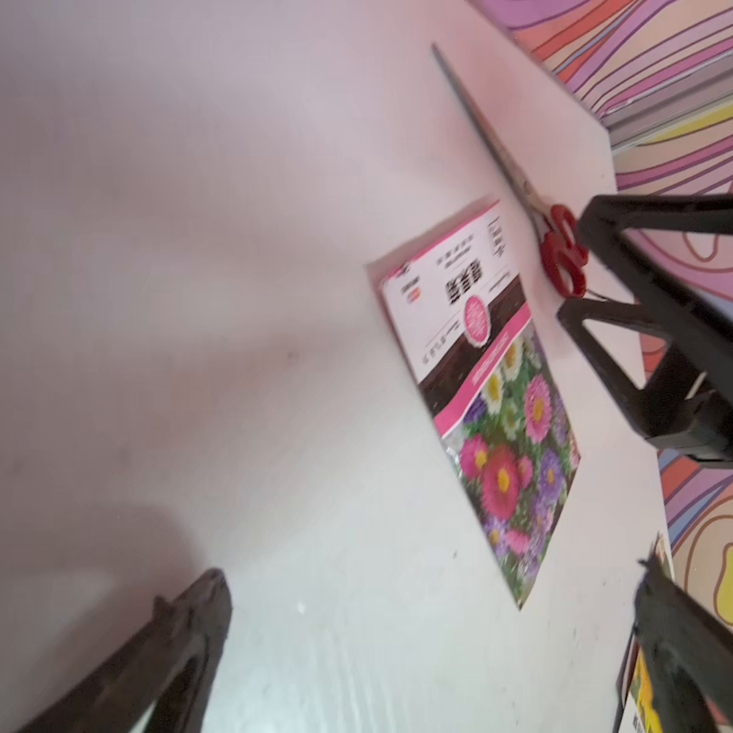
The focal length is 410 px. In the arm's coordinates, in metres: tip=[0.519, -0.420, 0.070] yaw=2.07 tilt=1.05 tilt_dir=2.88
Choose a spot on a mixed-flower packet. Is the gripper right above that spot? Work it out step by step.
Mixed-flower packet: pixel (454, 299)
Spot straight below the gripper: (310, 560)
Offset right in the picture ≈ 0.069 m
Offset up in the picture ≈ 0.096 m
Picture right, in the arm's axes = (cos(yaw), sin(yaw)) = (cos(2.07), sin(2.07)) = (-0.479, 0.878)
Picture up, in the arm's axes = (-sin(yaw), cos(yaw)) = (-0.878, -0.479)
Move = offset right × picture right + offset up × picture up = 0.069 × (-0.479, 0.878) + 0.096 × (-0.878, -0.479) = (-0.117, 0.015) m
Target = tip + move = (0.519, -0.420) + (-0.117, 0.015) = (0.402, -0.405) m
Length of the move = √((-0.117)² + 0.015²) = 0.118 m
Lined up (within 0.02 m)? 0.118 ≥ 0.02, so no
